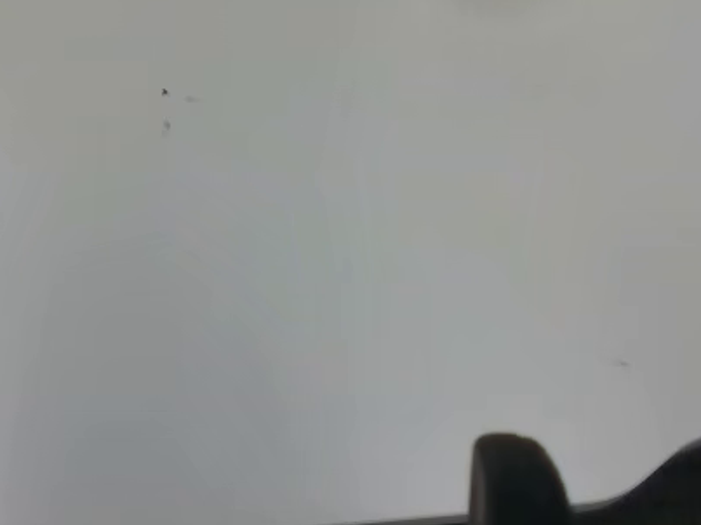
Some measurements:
What's the camera depth reading for the point at (322, 42)?
[A] 146 mm
[B] 291 mm
[C] 74 mm
[D] 578 mm
Answer: [D] 578 mm
Using depth, how far is the point at (197, 431) from the point at (322, 42)?
[A] 104 mm
[B] 226 mm
[C] 48 mm
Answer: [B] 226 mm
Where along the depth axis is the point at (247, 254), counting from the camera?
[A] 250 mm
[B] 1088 mm
[C] 522 mm
[D] 120 mm
Answer: [C] 522 mm
Where along the depth axis is the point at (246, 209), counting from the camera?
[A] 2363 mm
[B] 1439 mm
[C] 533 mm
[D] 876 mm
Answer: [C] 533 mm
distance camera the point at (642, 336)
[A] 346 mm
[B] 509 mm
Answer: [B] 509 mm
